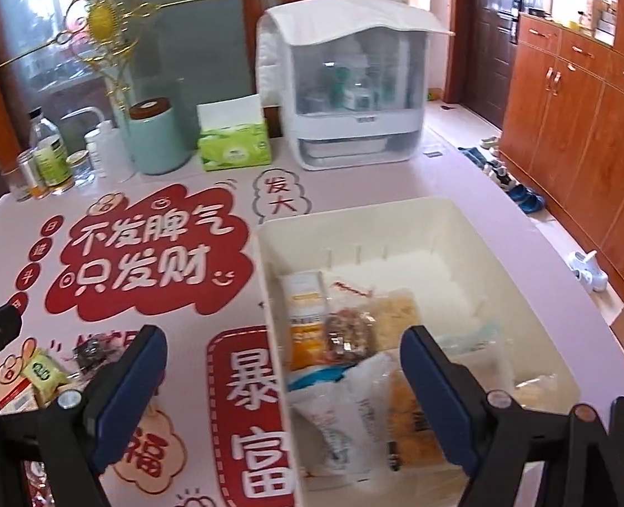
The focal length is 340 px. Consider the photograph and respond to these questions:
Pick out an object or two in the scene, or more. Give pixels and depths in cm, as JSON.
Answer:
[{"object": "orange cracker pack", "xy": [416, 421], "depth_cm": 21.5}, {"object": "pale yellow crumbly pack", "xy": [394, 309], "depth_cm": 34.4}, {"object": "white bin", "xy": [451, 247], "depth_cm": 40.2}, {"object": "orange-and-white packet", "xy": [305, 321], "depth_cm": 34.3}]

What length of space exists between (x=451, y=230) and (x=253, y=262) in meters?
0.257

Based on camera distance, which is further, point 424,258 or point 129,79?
point 129,79

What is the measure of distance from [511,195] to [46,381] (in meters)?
2.140

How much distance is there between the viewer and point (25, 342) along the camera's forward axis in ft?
1.070

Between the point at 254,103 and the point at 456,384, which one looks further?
the point at 254,103

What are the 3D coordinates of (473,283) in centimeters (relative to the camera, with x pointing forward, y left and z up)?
(36.3, -18.8, -3.7)

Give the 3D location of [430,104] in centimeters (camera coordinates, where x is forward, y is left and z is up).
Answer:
(281.3, -112.4, 135.9)

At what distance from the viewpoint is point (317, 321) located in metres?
0.338

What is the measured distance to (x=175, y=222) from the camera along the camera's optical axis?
504 mm

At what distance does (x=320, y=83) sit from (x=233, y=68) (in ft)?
0.806

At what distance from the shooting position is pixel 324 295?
1.242 feet

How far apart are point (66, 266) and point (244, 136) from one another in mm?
383

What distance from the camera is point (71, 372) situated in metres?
0.308

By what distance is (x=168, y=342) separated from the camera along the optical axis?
1.147 ft

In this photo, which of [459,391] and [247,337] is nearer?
[459,391]

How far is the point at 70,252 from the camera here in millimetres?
454

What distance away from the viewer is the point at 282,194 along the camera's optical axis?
550 mm
